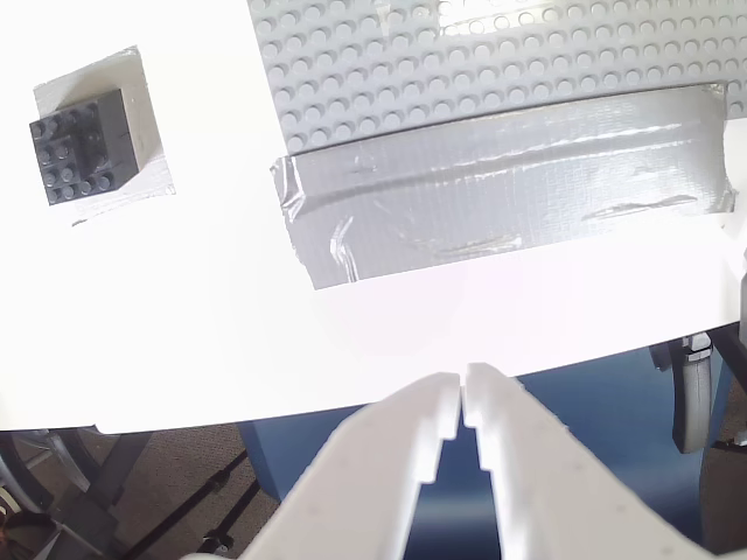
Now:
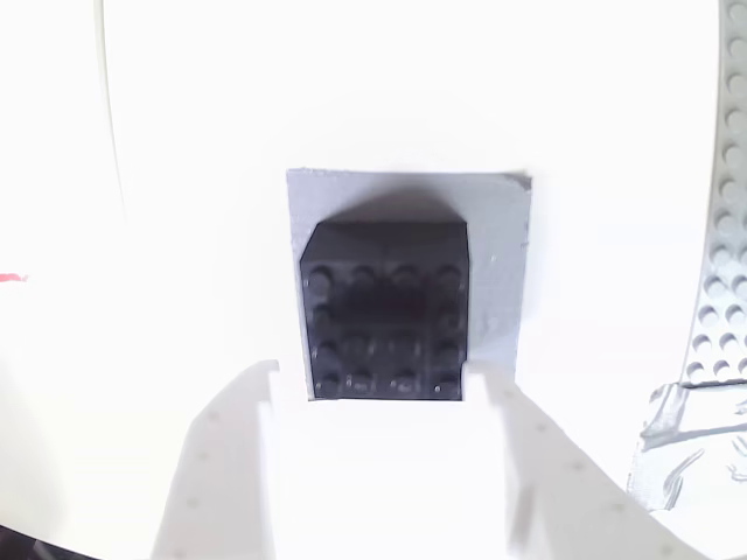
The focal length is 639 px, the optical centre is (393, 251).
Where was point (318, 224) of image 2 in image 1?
[51, 112]
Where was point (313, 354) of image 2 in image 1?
[44, 178]
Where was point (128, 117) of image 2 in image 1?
out of view
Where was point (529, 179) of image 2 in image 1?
[137, 47]
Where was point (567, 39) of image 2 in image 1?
out of view
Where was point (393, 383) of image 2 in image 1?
[73, 176]
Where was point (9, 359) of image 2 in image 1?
out of view
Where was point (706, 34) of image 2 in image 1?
out of view
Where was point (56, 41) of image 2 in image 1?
out of view
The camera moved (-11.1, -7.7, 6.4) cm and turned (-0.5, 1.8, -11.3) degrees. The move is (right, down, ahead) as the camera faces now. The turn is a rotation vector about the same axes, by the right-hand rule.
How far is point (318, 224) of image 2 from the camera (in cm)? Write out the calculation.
Same point in image 1: (51, 112)
Lens distortion: too large to triangulate
Estimated depth ≈ 14.1 cm
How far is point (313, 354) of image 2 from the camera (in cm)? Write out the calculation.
Same point in image 1: (44, 178)
Lens distortion: too large to triangulate
Estimated depth ≈ 12.9 cm
